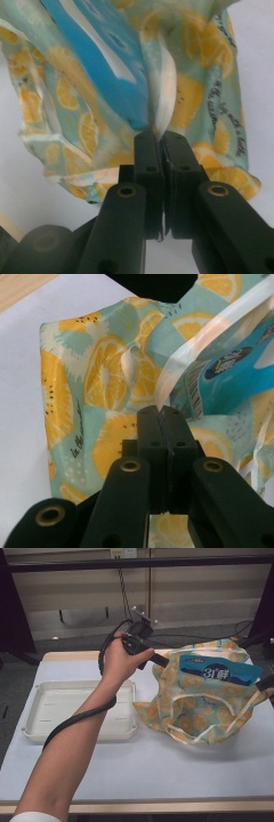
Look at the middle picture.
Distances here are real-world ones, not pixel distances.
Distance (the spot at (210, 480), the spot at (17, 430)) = 0.26 meters
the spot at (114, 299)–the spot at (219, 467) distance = 0.42 meters
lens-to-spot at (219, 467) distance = 0.07 meters
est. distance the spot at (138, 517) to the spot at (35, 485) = 0.24 meters
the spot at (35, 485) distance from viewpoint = 0.26 meters
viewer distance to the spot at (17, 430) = 0.28 meters
